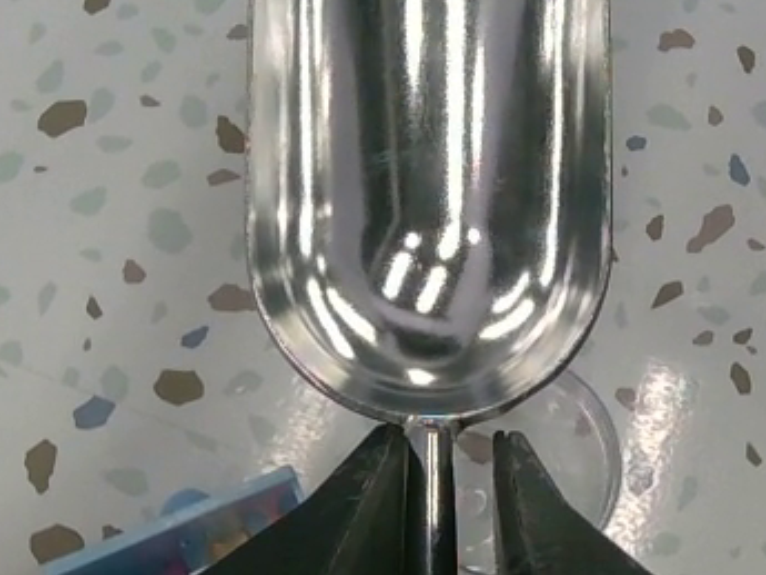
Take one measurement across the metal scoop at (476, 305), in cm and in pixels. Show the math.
Actual span ≈ 5.7 cm
Edge pixels: (258, 305), (598, 305)
Span in the image = 598 - 258 = 340 px
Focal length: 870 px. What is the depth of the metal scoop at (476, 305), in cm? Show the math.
Depth = focal length × actual span / span in the image = 870 × 5.7 / 340 = 14.6 cm
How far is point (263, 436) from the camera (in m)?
0.337
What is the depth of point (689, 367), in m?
0.369
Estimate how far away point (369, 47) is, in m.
0.150
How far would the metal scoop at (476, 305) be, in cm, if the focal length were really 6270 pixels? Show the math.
Depth = focal length × actual span / span in the image = 6270 × 5.7 / 340 = 105.1 cm
